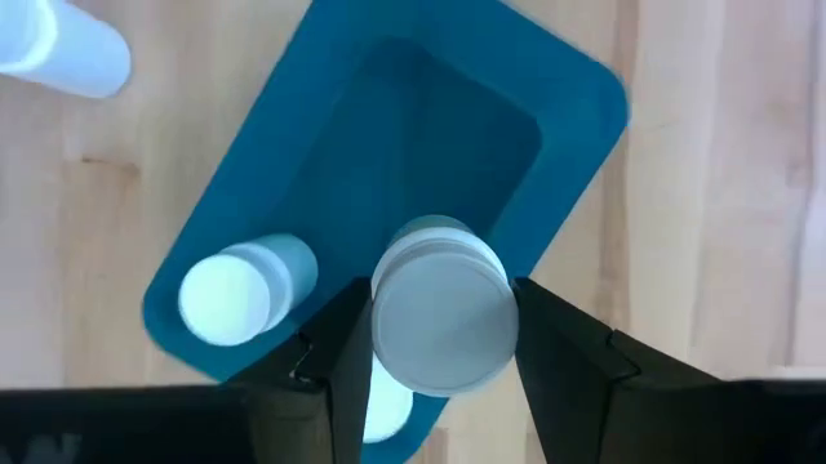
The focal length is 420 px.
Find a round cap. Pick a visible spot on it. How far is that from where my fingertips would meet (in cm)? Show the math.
Where the fingertips would meet: at (451, 303), depth ≈ 10.9 cm
Round cap: at (225, 291), depth ≈ 15.8 cm
Forward = object depth - fingertip depth = 15.8 - 10.9 = 4.9 cm
Right of the fingertips ≈ -8.0 cm
Down from the fingertips ≈ 0.4 cm
Distance = √(forward² + right² + down²) = √(4.9² + (-8.0)² + 0.4²) = 9.4 cm
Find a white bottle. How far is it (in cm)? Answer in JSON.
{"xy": [65, 50], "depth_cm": 18.4}
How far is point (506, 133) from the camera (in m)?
0.22
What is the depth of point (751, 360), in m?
0.23
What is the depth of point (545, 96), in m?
0.20
